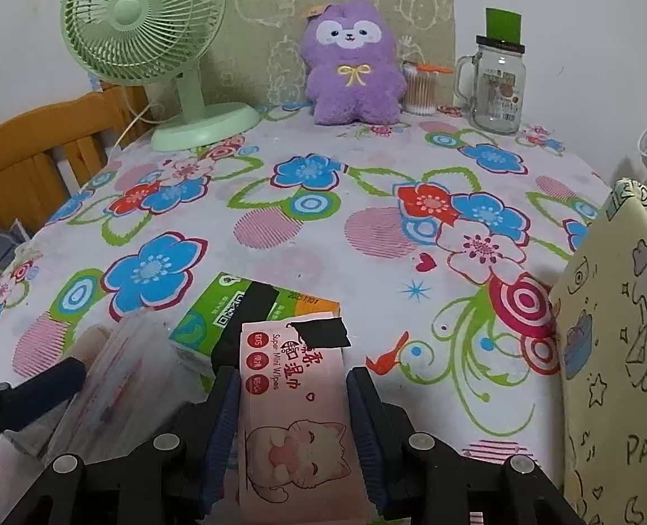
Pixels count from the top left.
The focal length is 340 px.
Can you measure the flowered table @ (351, 221) to the pink wipes pack @ (298, 426) in cm? Number only.
18.2
Can you measure the spot at pixel (75, 415) to the spot at pixel (113, 404) in cm? Number only.
2.1
Can you measure the spot at pixel (537, 81) to the spot at pixel (401, 188) in cm? Number only.
47.2
Can you measure the spot at pixel (266, 241) to the spot at pixel (507, 188) in cm? Number only.
23.9
I want to know how far the pink wipes pack @ (298, 426) is from the camera. Report lengths in cm. Number only.
10.6
Estimate depth: the flowered table @ (351, 221). Report lengths in cm. Number only.
26.3
